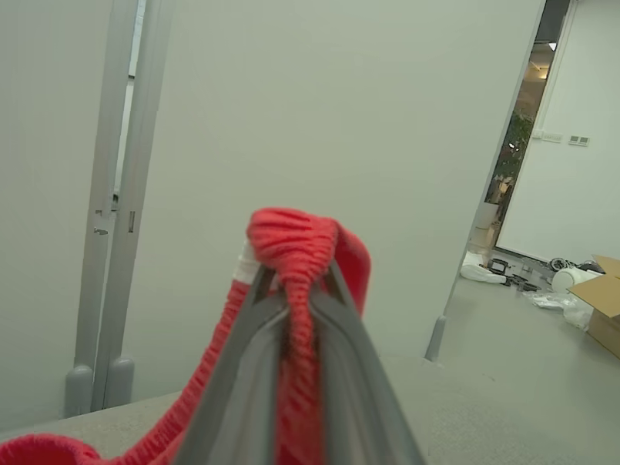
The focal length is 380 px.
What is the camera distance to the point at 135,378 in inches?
26.13

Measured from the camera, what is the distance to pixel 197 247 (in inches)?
26.02

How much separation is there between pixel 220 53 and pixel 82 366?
1.830 ft

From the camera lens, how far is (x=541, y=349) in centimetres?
170.3

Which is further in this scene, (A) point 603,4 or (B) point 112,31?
(A) point 603,4

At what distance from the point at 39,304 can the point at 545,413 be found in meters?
1.41

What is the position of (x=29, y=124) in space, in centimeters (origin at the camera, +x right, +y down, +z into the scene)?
(-35.8, -13.9, 44.7)

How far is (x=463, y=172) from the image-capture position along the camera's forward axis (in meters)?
1.06

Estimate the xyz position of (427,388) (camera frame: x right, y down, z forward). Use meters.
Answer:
(0.167, 0.220, 0.544)

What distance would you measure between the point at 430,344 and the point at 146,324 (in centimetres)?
89.3

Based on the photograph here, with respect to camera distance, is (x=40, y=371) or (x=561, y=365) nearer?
(x=40, y=371)

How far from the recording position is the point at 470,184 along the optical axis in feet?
3.61

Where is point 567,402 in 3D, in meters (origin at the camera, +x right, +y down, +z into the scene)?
(0.869, 0.574, 1.312)

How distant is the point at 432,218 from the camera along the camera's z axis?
1042 millimetres

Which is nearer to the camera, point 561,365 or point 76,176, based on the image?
point 76,176

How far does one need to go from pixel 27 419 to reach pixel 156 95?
0.55 m

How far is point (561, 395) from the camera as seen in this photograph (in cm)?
134.2

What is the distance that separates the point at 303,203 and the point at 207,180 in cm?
20.9

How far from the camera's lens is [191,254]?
65.7 centimetres

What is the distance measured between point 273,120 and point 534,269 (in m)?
3.15

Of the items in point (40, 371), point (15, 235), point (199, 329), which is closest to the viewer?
point (15, 235)

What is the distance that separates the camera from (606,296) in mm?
1789

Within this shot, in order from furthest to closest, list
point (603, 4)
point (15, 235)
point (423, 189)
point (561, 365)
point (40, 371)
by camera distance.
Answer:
point (603, 4)
point (561, 365)
point (423, 189)
point (40, 371)
point (15, 235)
